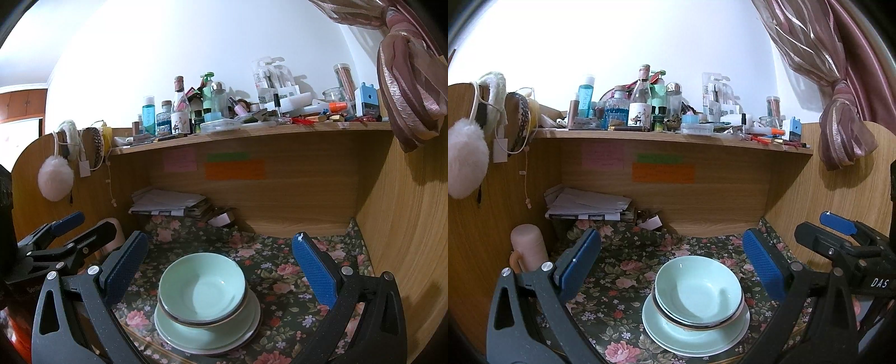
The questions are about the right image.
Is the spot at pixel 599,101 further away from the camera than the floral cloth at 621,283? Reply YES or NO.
YES
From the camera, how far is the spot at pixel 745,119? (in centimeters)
34.7 centimeters
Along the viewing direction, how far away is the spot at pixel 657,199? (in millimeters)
574 millimeters
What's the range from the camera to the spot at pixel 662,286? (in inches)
9.6 inches
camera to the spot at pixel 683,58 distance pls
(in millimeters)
497 millimeters
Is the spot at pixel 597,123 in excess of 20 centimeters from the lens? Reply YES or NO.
YES
